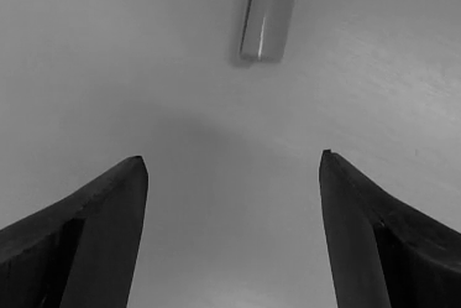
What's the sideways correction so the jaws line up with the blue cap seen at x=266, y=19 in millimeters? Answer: right: 13mm
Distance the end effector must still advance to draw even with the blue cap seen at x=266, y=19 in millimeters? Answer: ~88mm
